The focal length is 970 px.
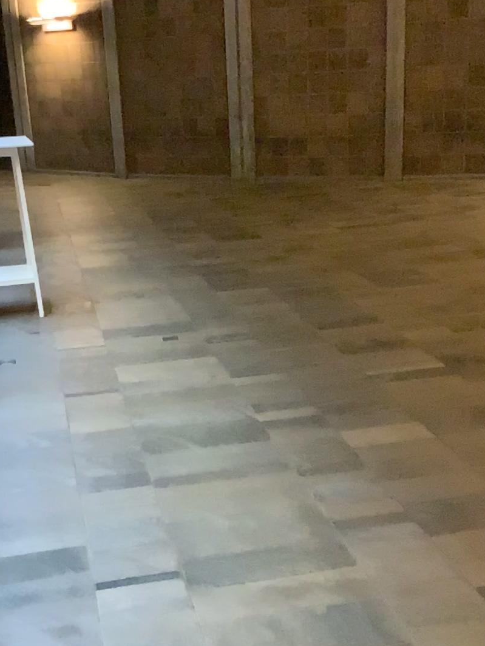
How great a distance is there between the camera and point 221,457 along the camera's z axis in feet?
13.8

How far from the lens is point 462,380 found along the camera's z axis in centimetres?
498

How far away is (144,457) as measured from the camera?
13.9 feet

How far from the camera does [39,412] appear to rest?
188 inches

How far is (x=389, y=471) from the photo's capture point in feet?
13.2

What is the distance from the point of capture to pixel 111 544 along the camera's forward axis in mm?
3519

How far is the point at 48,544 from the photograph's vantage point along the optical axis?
353cm

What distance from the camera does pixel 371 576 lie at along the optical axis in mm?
3241
